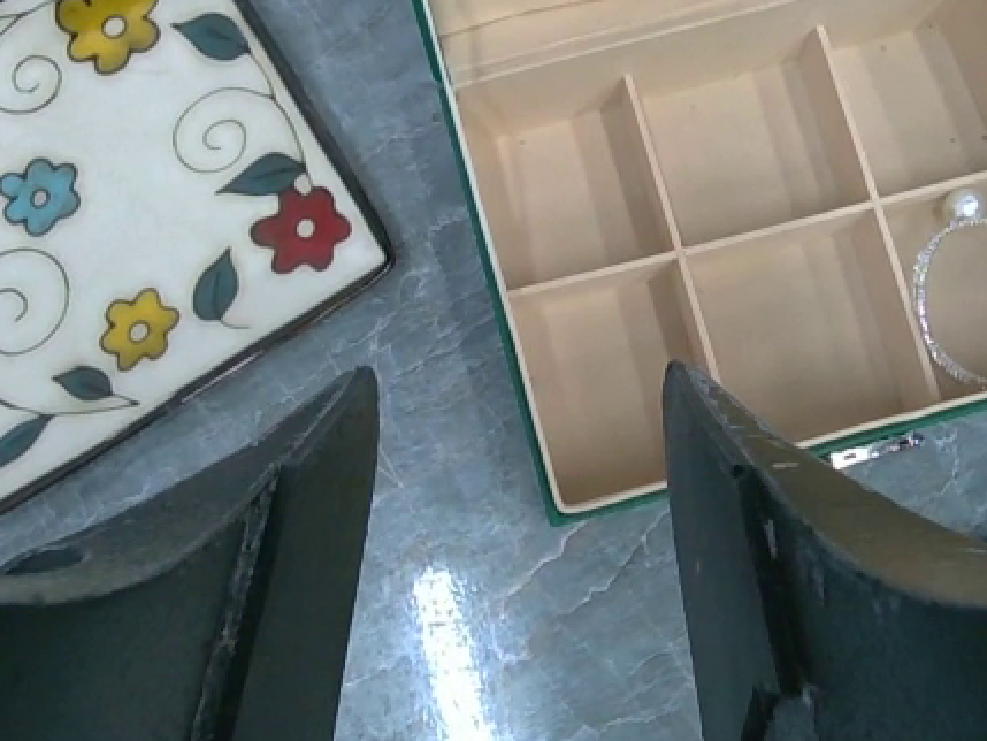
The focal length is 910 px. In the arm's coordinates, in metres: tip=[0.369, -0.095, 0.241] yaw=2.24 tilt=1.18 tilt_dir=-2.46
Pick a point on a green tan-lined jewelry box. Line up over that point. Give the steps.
Green tan-lined jewelry box: at (728, 54)
Spot straight below the gripper: (550, 475)
Gap right in the picture ≈ 0.076 m
Gap up in the picture ≈ 0.173 m
Picture right, in the arm's axes = (cos(yaw), sin(yaw)) = (cos(2.24), sin(2.24)) = (-0.620, 0.784)
Picture up, in the arm's axes = (-sin(yaw), cos(yaw)) = (-0.784, -0.620)
Move = gap right · picture right + gap up · picture up = 0.076 · (-0.620, 0.784) + 0.173 · (-0.784, -0.620) = (-0.183, -0.048) m
New position = tip + move = (0.369, -0.095) + (-0.183, -0.048) = (0.186, -0.143) m
Length of the move = √((-0.183)² + (-0.048)²) = 0.189 m
Already lined up (within 0.02 m)? 0.189 ≥ 0.02, so no
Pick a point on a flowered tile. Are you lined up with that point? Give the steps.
Flowered tile: at (72, 203)
Spot straight below the gripper: (550, 475)
Gap right in the picture ≈ -0.209 m
Gap up in the picture ≈ 0.122 m
Picture right, in the arm's axes = (cos(yaw), sin(yaw)) = (cos(2.24), sin(2.24)) = (-0.620, 0.784)
Picture up, in the arm's axes = (-sin(yaw), cos(yaw)) = (-0.784, -0.620)
Move = gap right · picture right + gap up · picture up = -0.209 · (-0.620, 0.784) + 0.122 · (-0.784, -0.620) = (0.034, -0.239) m
New position = tip + move = (0.369, -0.095) + (0.034, -0.239) = (0.403, -0.334) m
Length of the move = √(0.034² + (-0.239)²) = 0.241 m
Lined up (within 0.02 m)? 0.241 ≥ 0.02, so no
